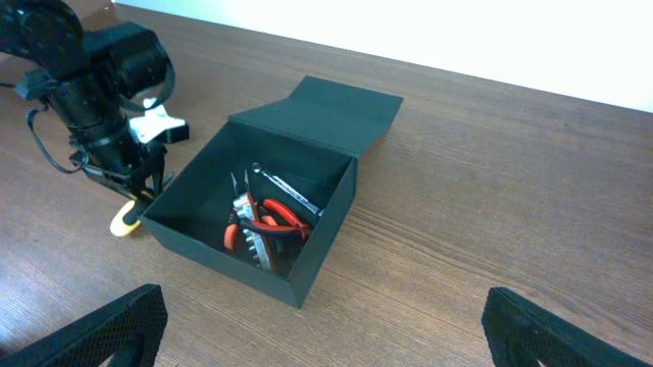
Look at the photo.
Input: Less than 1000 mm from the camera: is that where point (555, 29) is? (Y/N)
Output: Y
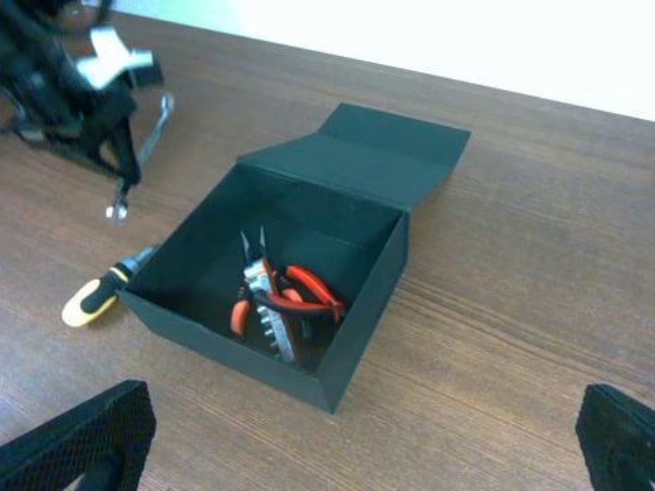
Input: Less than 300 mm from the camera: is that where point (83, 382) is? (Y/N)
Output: N
